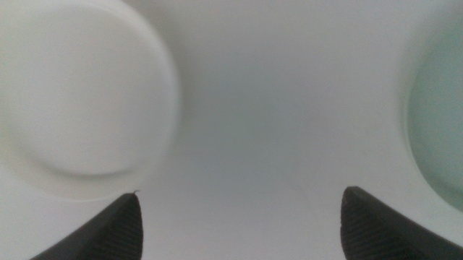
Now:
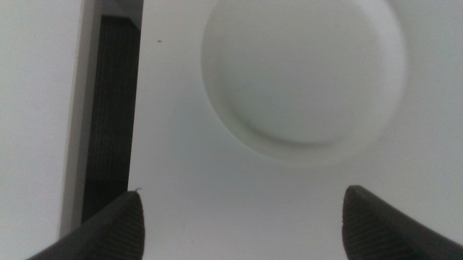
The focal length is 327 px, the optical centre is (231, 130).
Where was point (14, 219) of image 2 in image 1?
out of view
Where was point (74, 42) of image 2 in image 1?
out of view
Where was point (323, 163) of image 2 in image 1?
[120, 189]
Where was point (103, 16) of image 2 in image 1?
out of view
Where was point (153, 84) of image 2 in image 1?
out of view
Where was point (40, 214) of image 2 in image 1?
out of view
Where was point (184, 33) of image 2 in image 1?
out of view
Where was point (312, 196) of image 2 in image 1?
hidden
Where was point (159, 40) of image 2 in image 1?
out of view
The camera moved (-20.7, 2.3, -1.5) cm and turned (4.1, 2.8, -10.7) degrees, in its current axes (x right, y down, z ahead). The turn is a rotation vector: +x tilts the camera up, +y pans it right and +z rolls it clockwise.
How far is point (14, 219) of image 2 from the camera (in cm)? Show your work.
Match in image 1: out of view, so can't triangulate
Depth ~ 28.8 cm
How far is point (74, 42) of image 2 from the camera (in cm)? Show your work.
Match in image 1: out of view, so can't triangulate
Depth ~ 29.7 cm
